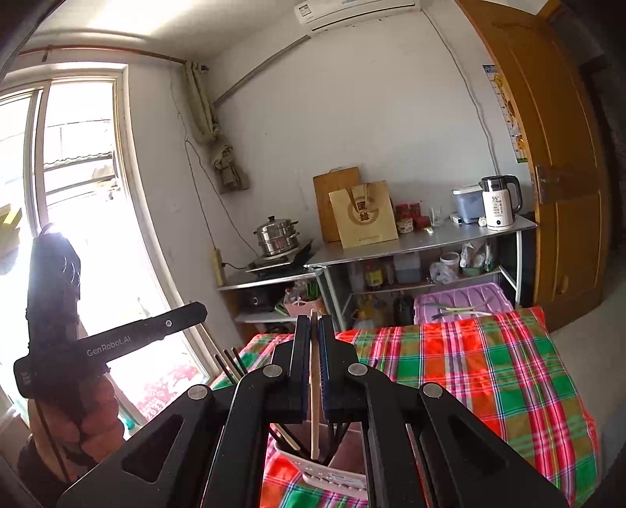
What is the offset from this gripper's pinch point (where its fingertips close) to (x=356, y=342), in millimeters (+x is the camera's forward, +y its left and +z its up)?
(409, -105, -151)

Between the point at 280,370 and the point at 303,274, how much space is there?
1.134 meters

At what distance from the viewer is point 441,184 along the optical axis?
4.082ft

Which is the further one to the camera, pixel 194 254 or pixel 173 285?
pixel 194 254

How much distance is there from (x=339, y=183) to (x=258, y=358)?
1174 millimetres

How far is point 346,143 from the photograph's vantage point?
137.1 centimetres

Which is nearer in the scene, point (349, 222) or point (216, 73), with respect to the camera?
point (349, 222)

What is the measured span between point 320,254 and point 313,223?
36.2 centimetres

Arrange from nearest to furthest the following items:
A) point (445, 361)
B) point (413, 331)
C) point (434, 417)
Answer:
point (434, 417)
point (445, 361)
point (413, 331)

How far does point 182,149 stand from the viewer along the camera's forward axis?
127.6cm

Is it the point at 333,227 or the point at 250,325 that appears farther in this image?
the point at 250,325

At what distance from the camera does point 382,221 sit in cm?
120.8

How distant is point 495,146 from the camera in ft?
3.343

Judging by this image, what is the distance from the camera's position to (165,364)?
1824 mm

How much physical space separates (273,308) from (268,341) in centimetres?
85.2

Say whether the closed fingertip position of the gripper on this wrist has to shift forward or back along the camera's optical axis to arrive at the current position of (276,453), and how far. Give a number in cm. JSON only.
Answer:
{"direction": "forward", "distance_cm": 16.8}

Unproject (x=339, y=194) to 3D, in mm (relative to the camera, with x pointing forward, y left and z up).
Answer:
(1211, -147, 355)

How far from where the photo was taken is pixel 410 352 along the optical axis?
0.444m

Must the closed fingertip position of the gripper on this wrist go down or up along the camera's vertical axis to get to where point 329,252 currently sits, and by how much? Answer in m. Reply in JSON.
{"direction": "up", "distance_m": 0.091}

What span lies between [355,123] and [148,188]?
4.234ft

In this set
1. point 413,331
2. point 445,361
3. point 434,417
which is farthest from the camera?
point 413,331

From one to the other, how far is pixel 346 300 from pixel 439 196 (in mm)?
852

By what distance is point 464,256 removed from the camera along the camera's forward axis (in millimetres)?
1188

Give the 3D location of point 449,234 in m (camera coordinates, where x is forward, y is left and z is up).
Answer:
(1.031, -0.674, 0.137)

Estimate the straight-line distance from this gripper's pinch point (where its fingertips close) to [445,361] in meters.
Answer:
0.392

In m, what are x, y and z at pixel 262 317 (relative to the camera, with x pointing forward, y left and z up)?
(1.481, 0.311, -0.350)

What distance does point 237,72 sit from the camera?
1.357 metres
